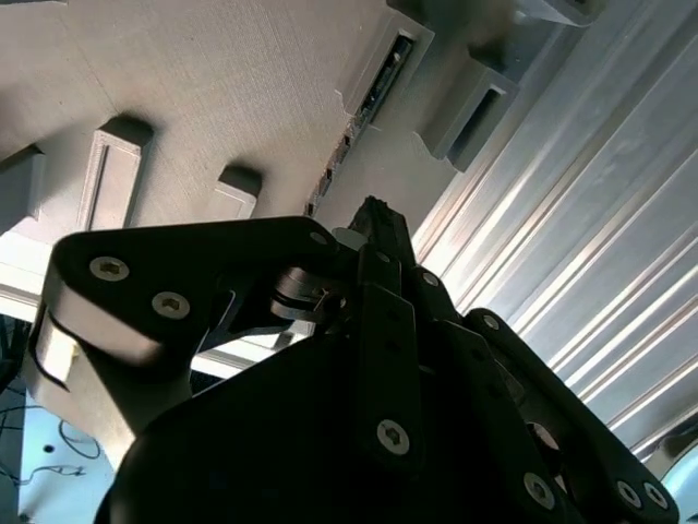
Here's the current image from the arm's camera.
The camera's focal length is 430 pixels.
Determine whether the spot at pixel (611, 357) is located at a distance greater than 20 centimetres from the camera. True or false? True.
In terms of distance from the camera, does the spot at pixel (152, 280) exceed the spot at pixel (638, 302)? True or false? False.
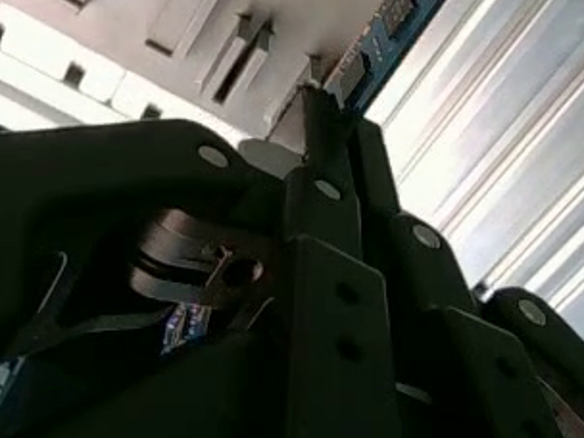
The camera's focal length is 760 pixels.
Determine whether the spot at pixel (373, 64) is located at a distance greater than 9 centimetres from the camera. True or false? True.
In terms of distance from the camera, does the spot at pixel (333, 175) exceed the spot at pixel (39, 89)? True or false? False.
